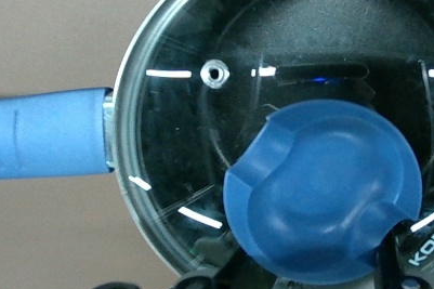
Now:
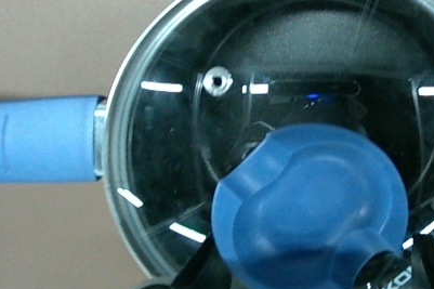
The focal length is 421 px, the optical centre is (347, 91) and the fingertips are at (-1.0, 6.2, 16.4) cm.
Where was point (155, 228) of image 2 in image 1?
[165, 213]
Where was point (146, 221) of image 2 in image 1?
[158, 206]
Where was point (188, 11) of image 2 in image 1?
out of view
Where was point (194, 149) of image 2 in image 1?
[203, 134]
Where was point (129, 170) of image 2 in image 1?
[139, 159]
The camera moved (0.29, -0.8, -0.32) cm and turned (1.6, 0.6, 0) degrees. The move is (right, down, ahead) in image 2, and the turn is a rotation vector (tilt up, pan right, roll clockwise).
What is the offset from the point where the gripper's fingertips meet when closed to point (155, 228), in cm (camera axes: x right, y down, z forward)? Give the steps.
Same point in image 1: (165, 213)
Lens distortion: small
With the camera's turn undone = (165, 213) rotated by (-1.6, -0.6, 0) degrees = (158, 226)
Shift in x = 158 - 155 = 3 px, too small to triangulate
Estimated depth ≈ 17.7 cm
Right of the camera = (x - centre x) × depth / focal length = (155 - 347) × 17.7 / 421 = -8.1 cm
Down from the camera = (y - centre y) × depth / focal length = (228 - 91) × 17.7 / 421 = 5.8 cm
Offset = (right, down, depth) - fingertips = (-8.1, 5.8, 17.7) - (-1.0, 6.2, 16.4) = (-7.1, -0.4, 1.3) cm
Is that point where the fingertips would close? no
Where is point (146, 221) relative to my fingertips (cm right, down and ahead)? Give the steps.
Same point in image 1: (158, 206)
Lens distortion: small
With the camera's turn undone = (158, 206) rotated by (-1.6, -0.6, 0) degrees = (151, 219)
Shift in x = 151 - 146 = 5 px, too small to triangulate
Estimated depth ≈ 17.6 cm
Right of the camera = (x - centre x) × depth / focal length = (146 - 347) × 17.6 / 421 = -8.4 cm
Down from the camera = (y - centre y) × depth / focal length = (221 - 91) × 17.6 / 421 = 5.4 cm
Offset = (right, down, depth) - fingertips = (-8.4, 5.4, 17.6) - (-1.0, 6.2, 16.4) = (-7.4, -0.8, 1.2) cm
Is that point where the fingertips would close? no
